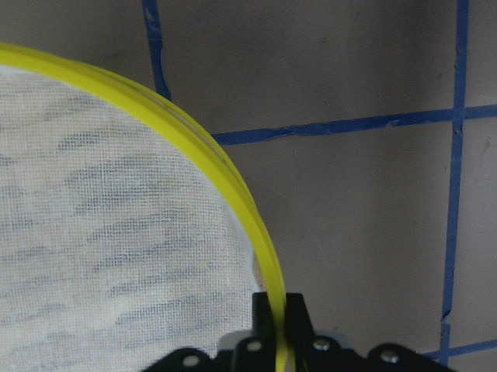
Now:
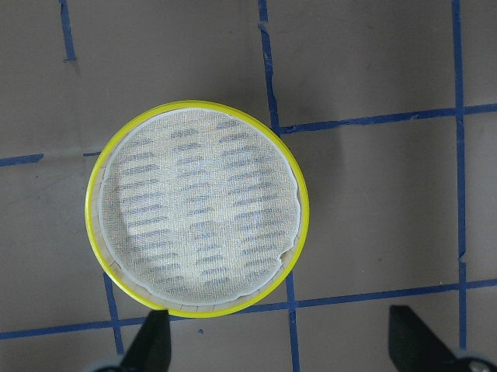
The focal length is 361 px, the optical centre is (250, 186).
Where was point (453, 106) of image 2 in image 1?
[450, 107]
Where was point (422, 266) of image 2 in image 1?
[393, 333]
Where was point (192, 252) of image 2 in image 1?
out of view
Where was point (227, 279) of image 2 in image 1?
out of view
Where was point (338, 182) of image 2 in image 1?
[275, 223]
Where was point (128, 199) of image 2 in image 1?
out of view
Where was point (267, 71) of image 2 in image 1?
[152, 43]
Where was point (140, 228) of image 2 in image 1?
out of view
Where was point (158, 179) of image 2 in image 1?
out of view
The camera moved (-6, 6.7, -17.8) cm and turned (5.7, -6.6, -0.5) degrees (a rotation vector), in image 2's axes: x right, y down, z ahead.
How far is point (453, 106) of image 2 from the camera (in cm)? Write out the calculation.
Match in image 1: (450, 107)
Lens distortion: small
Corrected for the turn = (450, 107) rotated by (-5.7, 6.6, 0.5) degrees = (505, 142)
Shift in x = 505 - 453 = 52 px
Pixels from centre = 505 - 250 = 255 px
Depth = (focal length * move right - pixels from centre * move ahead) / shift = (361 * (-6) - 255 * (-17.8)) / 52 = (-2166 - (-4539)) / 52 = 2373 / 52 = 45.6 cm
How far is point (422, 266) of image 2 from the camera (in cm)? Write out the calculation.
Match in image 1: (393, 333)
Lens distortion: small
Corrected for the turn = (393, 333) rotated by (-5.7, 6.6, 0.5) degrees = (451, 388)
Shift in y = 388 - 266 = 122 px
Pixels from centre = 388 - 186 = 202 px
Depth = (focal length * move down - pixels from centre * move ahead) / shift = (361 * 6.7 - 202 * (-17.8)) / 122 = (2418.7 - (-3595.6)) / 122 = 6014.3 / 122 = 49.3 cm
